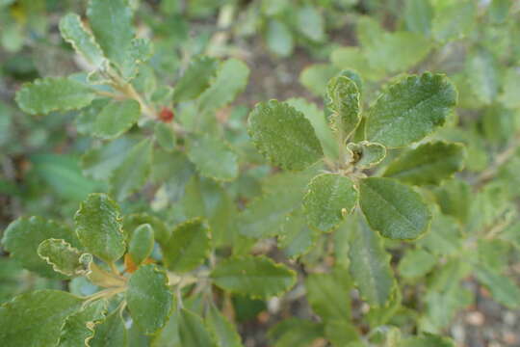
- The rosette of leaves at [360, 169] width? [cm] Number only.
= 6.3
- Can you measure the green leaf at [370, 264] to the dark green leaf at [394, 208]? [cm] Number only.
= 3.8
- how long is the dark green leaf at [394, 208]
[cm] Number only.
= 2.5
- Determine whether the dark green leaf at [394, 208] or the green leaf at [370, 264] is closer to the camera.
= dark green leaf
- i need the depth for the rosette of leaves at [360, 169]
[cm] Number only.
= 21.1
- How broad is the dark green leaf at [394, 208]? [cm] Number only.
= 1.7
